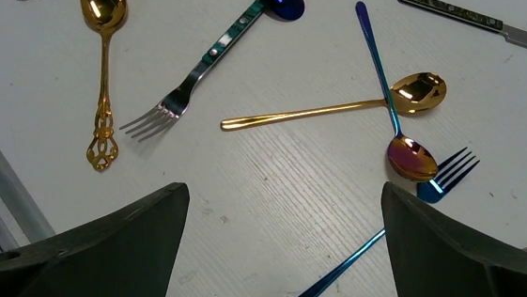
Does the blue fork lie left or right of the jaws?
My answer: right.
Estimate how far the iridescent spoon near (284,0) sits to the left or right of the gripper tips.
My estimate is 1.2 cm left.
After a 60 cm push forward along its pointing axis, is the end effector still shy of the iridescent spoon near (284,0)? Reply YES or NO.
NO
What is the forward (approach-axis) distance from the jaw tips to the plain gold spoon near (419,92)?
Estimated 17.3 cm.
